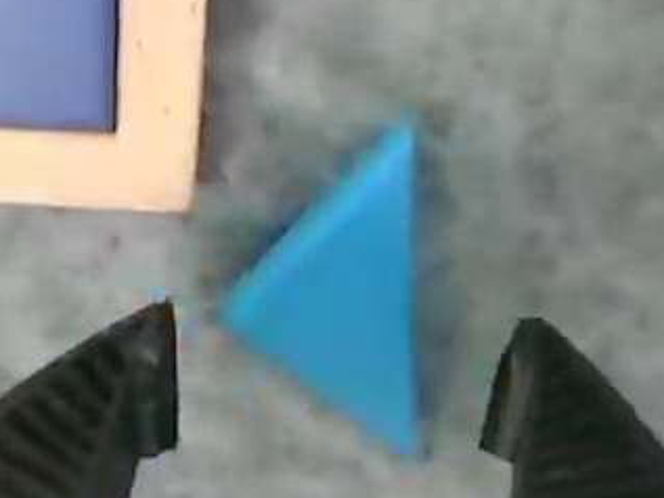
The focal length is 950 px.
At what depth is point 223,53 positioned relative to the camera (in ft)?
0.383

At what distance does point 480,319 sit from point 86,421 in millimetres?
57

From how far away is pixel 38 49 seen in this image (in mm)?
104

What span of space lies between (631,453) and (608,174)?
40mm

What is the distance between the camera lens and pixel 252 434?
140 mm

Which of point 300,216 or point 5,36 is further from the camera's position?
point 300,216

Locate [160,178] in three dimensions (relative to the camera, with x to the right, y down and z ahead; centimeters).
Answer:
(-2.0, -0.8, 11.2)

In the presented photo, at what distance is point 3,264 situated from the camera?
12.5 cm

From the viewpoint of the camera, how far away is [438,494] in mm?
147

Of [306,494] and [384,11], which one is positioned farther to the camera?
[306,494]

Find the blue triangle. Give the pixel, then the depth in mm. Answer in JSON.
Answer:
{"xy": [342, 300], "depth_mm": 124}

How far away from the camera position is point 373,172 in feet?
0.387

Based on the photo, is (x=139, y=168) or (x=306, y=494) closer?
(x=139, y=168)

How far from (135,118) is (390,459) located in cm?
6.5

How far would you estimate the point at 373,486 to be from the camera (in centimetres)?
14.5

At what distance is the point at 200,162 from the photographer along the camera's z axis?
12.2 cm

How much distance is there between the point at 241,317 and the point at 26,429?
33 mm

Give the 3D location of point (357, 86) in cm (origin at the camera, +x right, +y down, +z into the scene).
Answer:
(0.3, -2.1, 12.0)
